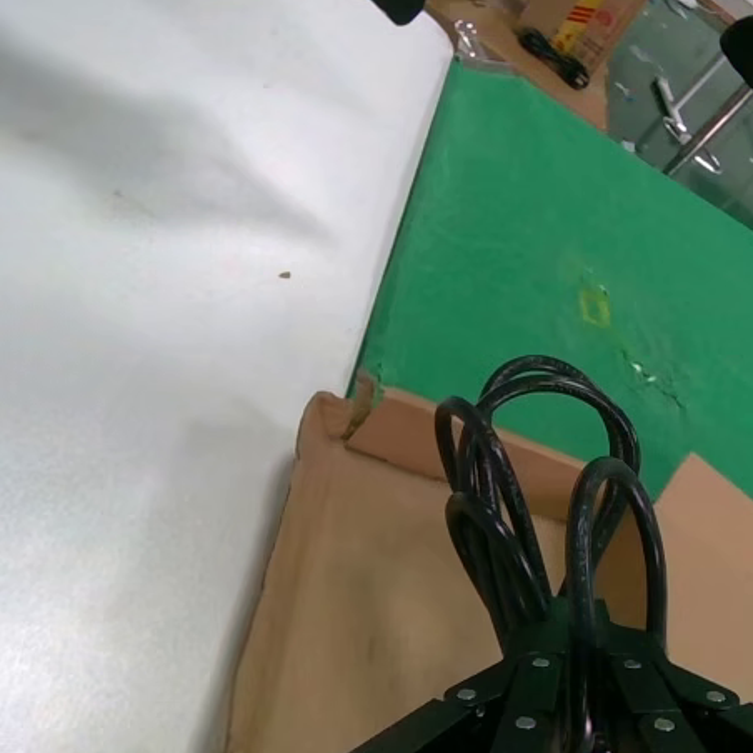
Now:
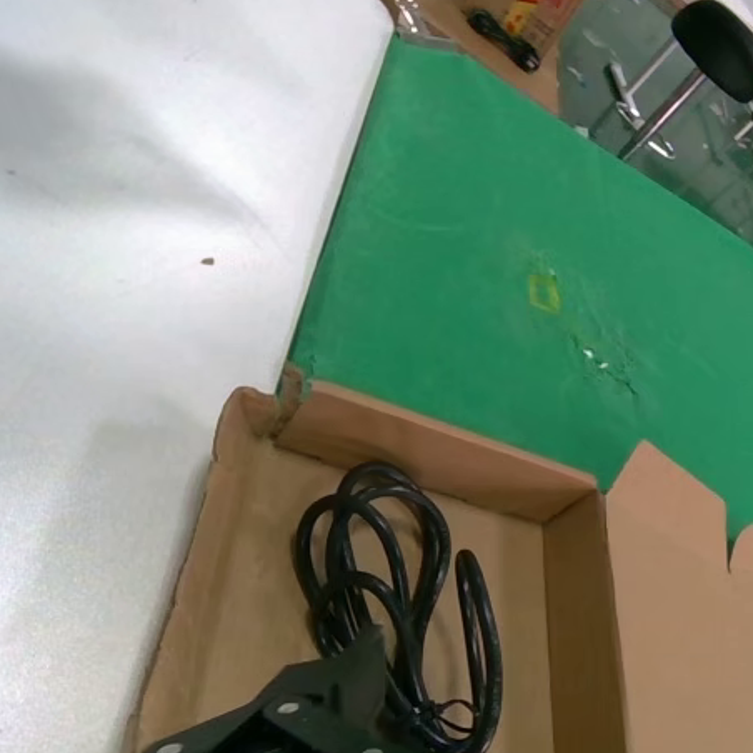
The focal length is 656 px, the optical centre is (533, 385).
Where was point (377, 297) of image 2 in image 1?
[438, 310]
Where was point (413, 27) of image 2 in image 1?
[472, 52]
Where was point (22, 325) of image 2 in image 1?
[126, 333]
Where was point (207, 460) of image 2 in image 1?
[289, 458]
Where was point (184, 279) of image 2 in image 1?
[264, 291]
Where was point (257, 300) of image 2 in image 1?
[329, 312]
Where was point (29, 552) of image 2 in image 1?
[132, 537]
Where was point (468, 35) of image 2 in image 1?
[522, 56]
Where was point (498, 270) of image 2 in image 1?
[551, 285]
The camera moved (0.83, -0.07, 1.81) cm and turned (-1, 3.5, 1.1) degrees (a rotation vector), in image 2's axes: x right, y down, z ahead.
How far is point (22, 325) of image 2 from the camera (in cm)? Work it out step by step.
Same point in image 1: (126, 333)
Lens distortion: too large to triangulate
Estimated depth ≈ 29.5 cm
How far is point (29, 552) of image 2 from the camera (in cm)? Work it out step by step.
Same point in image 1: (132, 537)
Lens distortion: too large to triangulate
Estimated depth ≈ 25.3 cm
